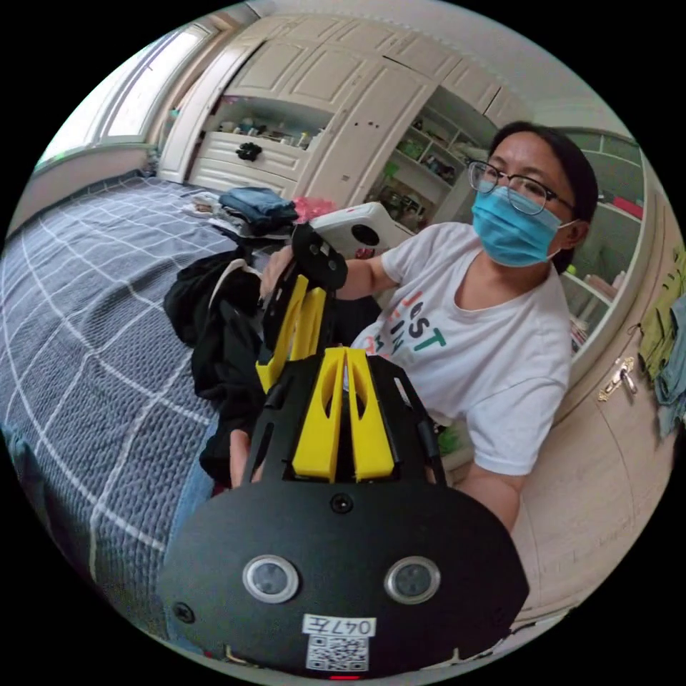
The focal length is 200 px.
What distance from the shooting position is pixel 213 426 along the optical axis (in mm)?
237

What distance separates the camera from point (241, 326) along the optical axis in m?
0.313

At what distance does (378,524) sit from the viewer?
0.041 m

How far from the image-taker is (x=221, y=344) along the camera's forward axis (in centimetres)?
28.7

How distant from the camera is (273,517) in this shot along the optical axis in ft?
0.135

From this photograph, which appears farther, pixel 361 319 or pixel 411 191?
pixel 411 191

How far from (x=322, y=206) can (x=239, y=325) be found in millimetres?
1275

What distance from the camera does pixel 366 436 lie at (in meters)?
0.072

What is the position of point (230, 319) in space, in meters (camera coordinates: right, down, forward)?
(-0.205, -0.050, 0.318)

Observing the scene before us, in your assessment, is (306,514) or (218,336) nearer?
(306,514)

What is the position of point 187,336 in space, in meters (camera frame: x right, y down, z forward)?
(-0.294, -0.021, 0.303)

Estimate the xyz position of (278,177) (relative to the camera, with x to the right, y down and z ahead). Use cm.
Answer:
(-51.0, -126.2, 112.1)

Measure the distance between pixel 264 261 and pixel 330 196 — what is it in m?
0.923

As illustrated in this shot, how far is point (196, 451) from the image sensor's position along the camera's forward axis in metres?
0.198

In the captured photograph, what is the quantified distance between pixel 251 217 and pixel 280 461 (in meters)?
0.916

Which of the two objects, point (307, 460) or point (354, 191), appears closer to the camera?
point (307, 460)

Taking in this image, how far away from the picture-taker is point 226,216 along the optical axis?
69.9 cm

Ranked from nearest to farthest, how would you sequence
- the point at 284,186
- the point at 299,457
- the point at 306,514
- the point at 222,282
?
the point at 306,514 → the point at 299,457 → the point at 222,282 → the point at 284,186

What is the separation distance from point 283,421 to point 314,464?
0.073 feet

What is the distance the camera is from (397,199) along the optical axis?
1749 millimetres

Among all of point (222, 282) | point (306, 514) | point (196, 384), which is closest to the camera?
point (306, 514)

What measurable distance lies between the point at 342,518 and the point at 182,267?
698 mm

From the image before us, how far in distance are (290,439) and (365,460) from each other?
2.8 centimetres
